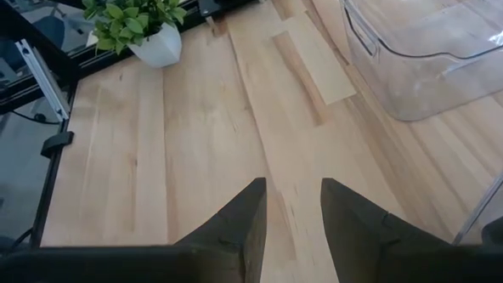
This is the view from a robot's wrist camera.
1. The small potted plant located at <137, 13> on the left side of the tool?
yes
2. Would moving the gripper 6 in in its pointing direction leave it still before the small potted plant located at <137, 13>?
yes
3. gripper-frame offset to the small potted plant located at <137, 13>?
left: 7.8 in, up: 3.6 in and forward: 12.8 in
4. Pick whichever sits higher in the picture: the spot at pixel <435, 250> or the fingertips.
the fingertips
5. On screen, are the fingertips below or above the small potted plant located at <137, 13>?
below
